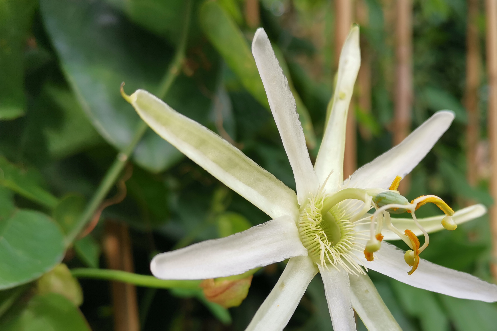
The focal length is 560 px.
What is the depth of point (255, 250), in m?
0.099
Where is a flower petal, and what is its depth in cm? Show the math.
Pixel: (285, 114)
Endpoints: (257, 29), (309, 192)
Apparent size = sqrt((309 - 257)^2 + (192 - 29)^2) = 171 px
Physical size: about 3.2 cm
Distance from the camera = focal length * physical size / apparent size = 560 * 3.2 / 171 = 10.5 cm
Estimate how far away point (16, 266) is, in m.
0.112
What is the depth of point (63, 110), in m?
0.149
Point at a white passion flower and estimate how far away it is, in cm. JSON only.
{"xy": [317, 237], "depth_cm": 11.2}
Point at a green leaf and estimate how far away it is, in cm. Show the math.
Pixel: (232, 48)
Endpoints: (205, 2), (268, 109)
Apparent size = sqrt((268 - 205)^2 + (109 - 2)^2) = 124 px
Physical size: about 3.3 cm
Distance from the camera = focal length * physical size / apparent size = 560 * 3.3 / 124 = 14.9 cm
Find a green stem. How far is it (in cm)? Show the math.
Pixel: (131, 278)
Endpoints: (71, 270), (199, 286)
Apparent size = sqrt((199 - 71)^2 + (286 - 270)^2) = 129 px
Physical size: about 2.8 cm
Distance from the camera = focal length * physical size / apparent size = 560 * 2.8 / 129 = 12.2 cm
